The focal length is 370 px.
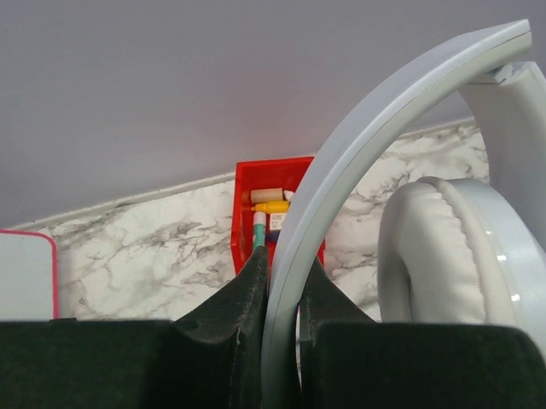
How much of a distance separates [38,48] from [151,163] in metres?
0.219

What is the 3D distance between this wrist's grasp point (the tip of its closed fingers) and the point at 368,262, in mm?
409

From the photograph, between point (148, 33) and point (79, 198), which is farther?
point (79, 198)

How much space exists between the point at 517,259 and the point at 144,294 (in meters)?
0.544

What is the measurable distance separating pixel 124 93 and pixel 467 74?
1.622 feet

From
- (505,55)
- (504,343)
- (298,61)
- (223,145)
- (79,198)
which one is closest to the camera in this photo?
(504,343)

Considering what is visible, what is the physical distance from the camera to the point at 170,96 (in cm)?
51.6

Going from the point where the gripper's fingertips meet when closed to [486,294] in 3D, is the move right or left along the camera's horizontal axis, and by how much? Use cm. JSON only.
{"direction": "right", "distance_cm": 4.6}

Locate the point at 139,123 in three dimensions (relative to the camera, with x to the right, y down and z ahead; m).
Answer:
(-0.189, -0.115, 0.545)

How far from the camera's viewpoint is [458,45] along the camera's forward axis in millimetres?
85

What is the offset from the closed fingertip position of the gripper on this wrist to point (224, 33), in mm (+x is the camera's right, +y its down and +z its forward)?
(-63, -228, 305)

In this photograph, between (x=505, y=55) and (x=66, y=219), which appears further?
(x=66, y=219)

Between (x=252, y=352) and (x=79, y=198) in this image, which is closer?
(x=252, y=352)

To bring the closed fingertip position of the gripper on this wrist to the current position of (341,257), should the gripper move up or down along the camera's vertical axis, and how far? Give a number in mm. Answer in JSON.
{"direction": "down", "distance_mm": 58}

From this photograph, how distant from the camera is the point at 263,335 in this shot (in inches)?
3.84

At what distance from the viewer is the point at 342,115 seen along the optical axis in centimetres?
60.1

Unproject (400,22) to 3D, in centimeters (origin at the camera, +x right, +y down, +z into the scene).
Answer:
(17.0, -24.3, 47.9)

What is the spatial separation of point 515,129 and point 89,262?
0.628 m

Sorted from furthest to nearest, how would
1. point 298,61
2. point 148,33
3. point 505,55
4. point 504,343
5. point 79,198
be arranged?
1. point 79,198
2. point 298,61
3. point 148,33
4. point 505,55
5. point 504,343

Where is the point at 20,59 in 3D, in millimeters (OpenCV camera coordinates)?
(-283, -164, 441)

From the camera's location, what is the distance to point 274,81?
52.4 cm

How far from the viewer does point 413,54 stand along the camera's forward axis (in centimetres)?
52.5

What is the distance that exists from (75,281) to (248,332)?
1.965 feet

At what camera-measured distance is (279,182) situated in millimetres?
593

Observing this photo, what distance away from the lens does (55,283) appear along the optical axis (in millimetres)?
556

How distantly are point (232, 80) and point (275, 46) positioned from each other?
2.97 inches

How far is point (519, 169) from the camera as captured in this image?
0.362 feet
